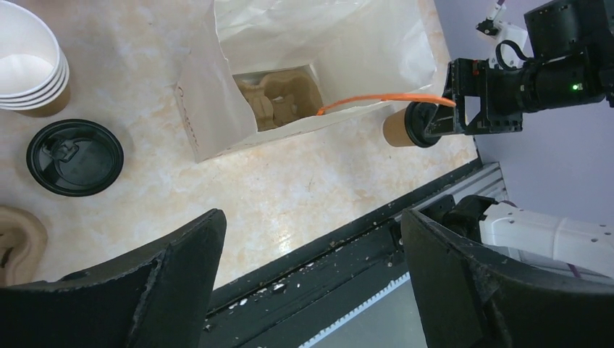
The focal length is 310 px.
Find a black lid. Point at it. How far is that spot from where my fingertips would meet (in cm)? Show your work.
Where the fingertips would meet: pixel (312, 215), depth: about 14.9 cm
Black lid: pixel (75, 154), depth: about 37.6 cm
Forward = object depth - fingertip depth = 37.6 - 14.9 = 22.7 cm
Right of the fingertips: about -28.7 cm
Down from the fingertips: about -4.4 cm
Total distance = sqrt(forward^2 + right^2 + down^2) = sqrt(22.7^2 + (-28.7)^2 + (-4.4)^2) = 36.9 cm
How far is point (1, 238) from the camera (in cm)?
33.0
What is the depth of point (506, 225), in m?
0.501
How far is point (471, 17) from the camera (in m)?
0.756
